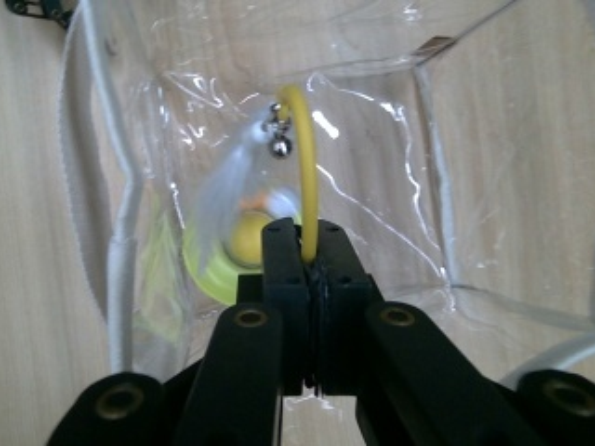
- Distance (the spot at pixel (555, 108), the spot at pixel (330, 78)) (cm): 21.3
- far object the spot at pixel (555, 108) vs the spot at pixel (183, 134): spot at pixel (555, 108)
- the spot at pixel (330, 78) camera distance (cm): 34.7
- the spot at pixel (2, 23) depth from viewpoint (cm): 29.9
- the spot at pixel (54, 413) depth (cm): 30.4
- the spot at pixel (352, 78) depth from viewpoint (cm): 35.0
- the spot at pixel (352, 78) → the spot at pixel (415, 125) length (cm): 6.9
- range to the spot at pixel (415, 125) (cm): 36.1
